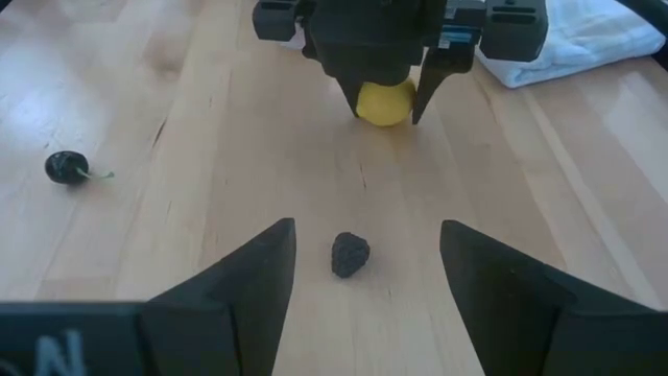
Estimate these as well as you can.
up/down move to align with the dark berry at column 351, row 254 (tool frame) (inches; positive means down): 2.2
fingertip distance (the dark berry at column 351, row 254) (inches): 4.0
